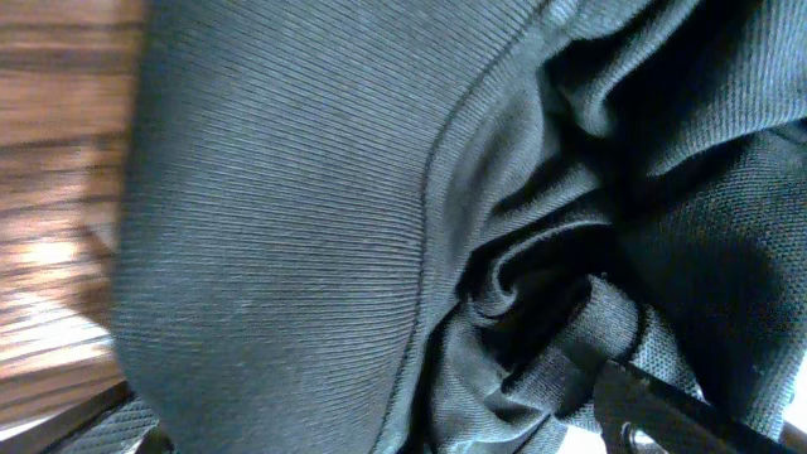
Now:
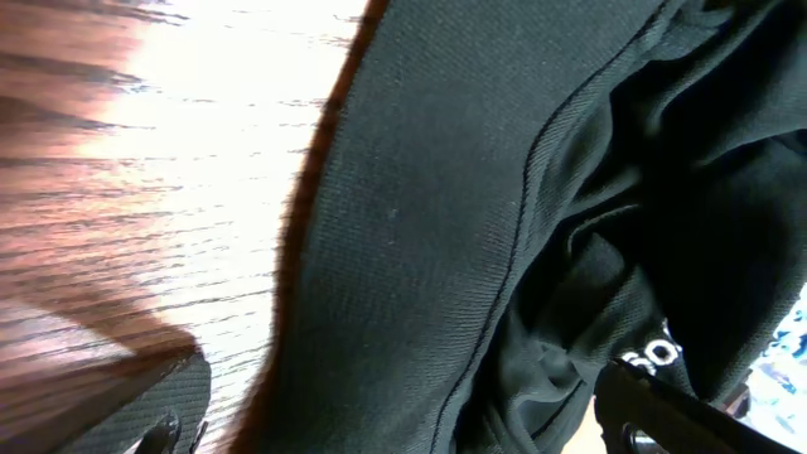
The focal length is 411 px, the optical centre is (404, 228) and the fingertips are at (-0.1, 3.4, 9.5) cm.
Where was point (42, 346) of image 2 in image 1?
out of view
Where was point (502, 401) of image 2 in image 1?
[438, 448]
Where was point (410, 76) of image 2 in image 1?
[225, 102]
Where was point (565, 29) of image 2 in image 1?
[431, 10]
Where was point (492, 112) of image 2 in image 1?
[363, 129]
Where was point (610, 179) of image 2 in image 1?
[552, 183]
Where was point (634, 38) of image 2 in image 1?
[534, 13]
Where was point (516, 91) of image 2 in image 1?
[388, 97]
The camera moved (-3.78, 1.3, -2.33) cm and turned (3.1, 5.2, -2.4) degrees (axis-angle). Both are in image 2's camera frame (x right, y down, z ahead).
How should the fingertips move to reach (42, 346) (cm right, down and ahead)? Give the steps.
In image 1: out of view, so can't triangulate
Estimated depth ~ 7.6 cm
Right of the camera = (x - centre x) * depth / focal length = (42 - 404) * 7.6 / 411 = -6.7 cm
Down from the camera = (y - centre y) * depth / focal length = (346 - 228) * 7.6 / 411 = 2.2 cm
Offset = (right, down, depth) - fingertips = (-6.7, 2.2, 7.6) - (-0.1, 3.4, 9.5) = (-6.6, -1.2, -1.9) cm
Between the fingers? no
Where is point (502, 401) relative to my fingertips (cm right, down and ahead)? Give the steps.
In image 1: (438, 448)
Lens distortion: small
Corrected for the turn = (438, 448) rotated by (-3.1, -5.2, 2.4) degrees = (391, 477)
Shift in x = 391 - 502 = -111 px
Pixels from centre = 391 - 404 = -13 px
Depth = (focal length * move right - pixels from centre * move ahead) / shift = (411 * (-3.78) - (-13) * (-2.33)) / (-111) = (-1553.58 - 30.29) / (-111) = -1583.87 / (-111) = 14.3 cm
Right of the camera = (x - centre x) * depth / focal length = (502 - 404) * 14.3 / 411 = 3.4 cm
Down from the camera = (y - centre y) * depth / focal length = (401 - 228) * 14.3 / 411 = 6.0 cm
Offset = (right, down, depth) - fingertips = (3.4, 6.0, 14.3) - (-0.1, 3.4, 9.5) = (3.5, 2.6, 4.8) cm
Between the fingers? no
